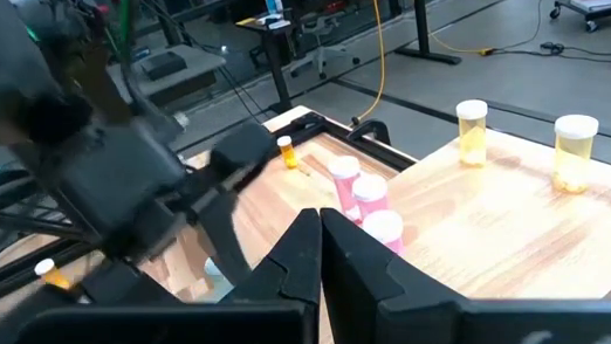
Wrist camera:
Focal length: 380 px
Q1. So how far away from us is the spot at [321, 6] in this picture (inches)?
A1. 95.0 inches

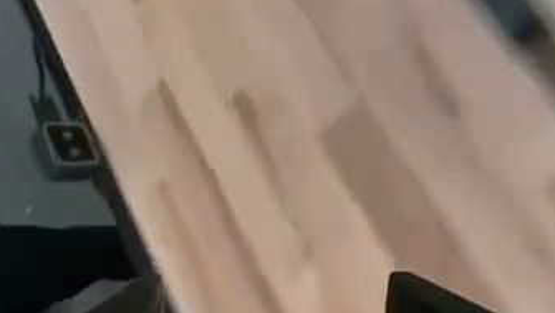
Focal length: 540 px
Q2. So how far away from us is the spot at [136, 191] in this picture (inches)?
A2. 18.2 inches

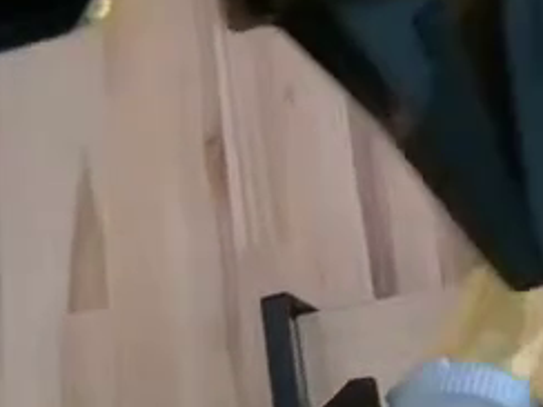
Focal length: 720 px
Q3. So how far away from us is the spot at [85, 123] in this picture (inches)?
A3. 22.2 inches

